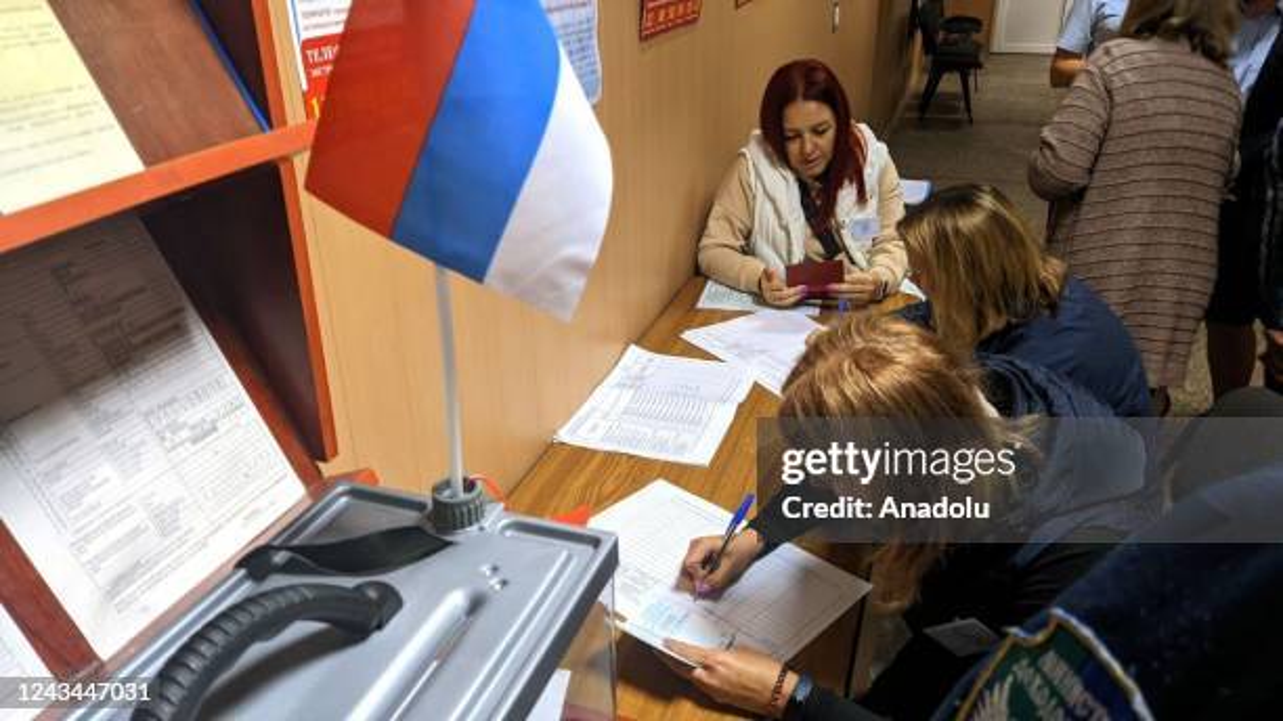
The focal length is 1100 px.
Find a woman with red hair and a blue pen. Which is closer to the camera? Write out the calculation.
Woman with red hair: pixel (808, 198), depth ≈ 227.1 cm
Blue pen: pixel (726, 539), depth ≈ 136.9 cm
Compare the depths: 136.9 < 227.1
Answer: blue pen
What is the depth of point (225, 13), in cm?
83.2
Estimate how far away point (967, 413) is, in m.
1.292
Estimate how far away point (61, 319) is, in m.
0.832
